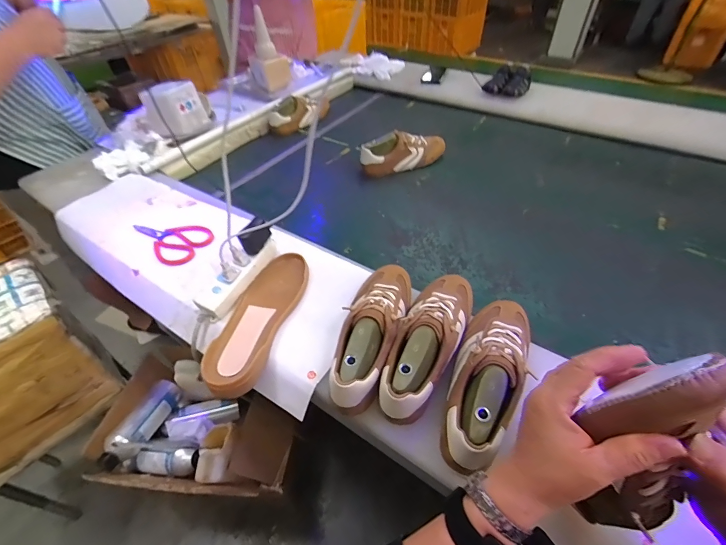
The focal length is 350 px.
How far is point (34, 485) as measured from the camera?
3.551ft

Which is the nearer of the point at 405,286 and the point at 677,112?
the point at 405,286

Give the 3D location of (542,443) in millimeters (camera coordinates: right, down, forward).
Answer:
(135, 129, 268)

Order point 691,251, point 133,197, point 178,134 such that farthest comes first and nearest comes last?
point 178,134 > point 133,197 > point 691,251

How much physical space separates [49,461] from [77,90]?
119.7cm

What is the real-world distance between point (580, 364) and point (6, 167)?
4.785 feet

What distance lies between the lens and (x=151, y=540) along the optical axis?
104.2 cm

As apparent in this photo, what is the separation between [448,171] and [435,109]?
408 mm

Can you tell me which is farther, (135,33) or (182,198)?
(135,33)

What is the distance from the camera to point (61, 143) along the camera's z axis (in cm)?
104.1

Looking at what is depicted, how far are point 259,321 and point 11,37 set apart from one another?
916 millimetres

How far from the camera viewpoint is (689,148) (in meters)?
1.09

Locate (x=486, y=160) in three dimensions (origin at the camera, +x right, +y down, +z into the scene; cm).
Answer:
(37.7, -34.3, 108.7)

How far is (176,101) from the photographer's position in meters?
0.96

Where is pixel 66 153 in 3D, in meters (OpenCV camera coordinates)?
(-0.886, -0.356, 1.058)

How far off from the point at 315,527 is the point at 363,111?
1.39m

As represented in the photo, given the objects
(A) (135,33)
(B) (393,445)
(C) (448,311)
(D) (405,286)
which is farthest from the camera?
(A) (135,33)

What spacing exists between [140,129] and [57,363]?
0.69 meters

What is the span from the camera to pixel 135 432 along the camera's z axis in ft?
3.00

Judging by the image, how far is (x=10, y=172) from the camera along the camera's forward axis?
3.388ft

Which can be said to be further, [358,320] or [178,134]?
[178,134]

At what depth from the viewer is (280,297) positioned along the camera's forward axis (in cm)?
62.6

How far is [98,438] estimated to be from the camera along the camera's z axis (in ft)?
2.96
